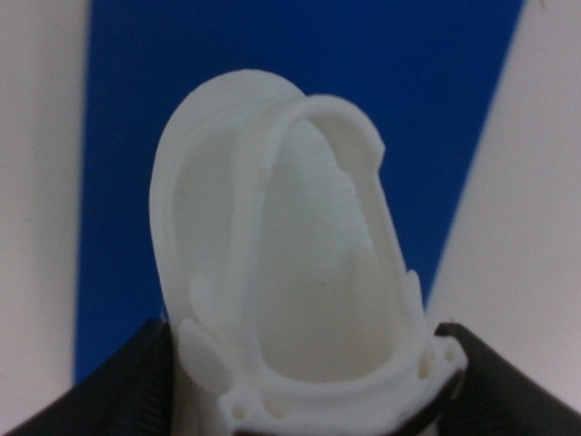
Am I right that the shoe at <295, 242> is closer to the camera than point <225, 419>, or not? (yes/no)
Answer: no
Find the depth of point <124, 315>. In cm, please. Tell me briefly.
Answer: The camera is separated from point <124, 315> by 16.7 cm.
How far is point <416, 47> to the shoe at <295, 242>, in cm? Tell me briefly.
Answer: The distance separating point <416, 47> and the shoe at <295, 242> is roughly 5.7 cm.
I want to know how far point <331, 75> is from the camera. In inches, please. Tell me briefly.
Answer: Point <331, 75> has a depth from the camera of 5.5 in.
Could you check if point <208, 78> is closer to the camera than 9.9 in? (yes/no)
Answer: yes
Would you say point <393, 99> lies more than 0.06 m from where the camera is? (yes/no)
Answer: yes
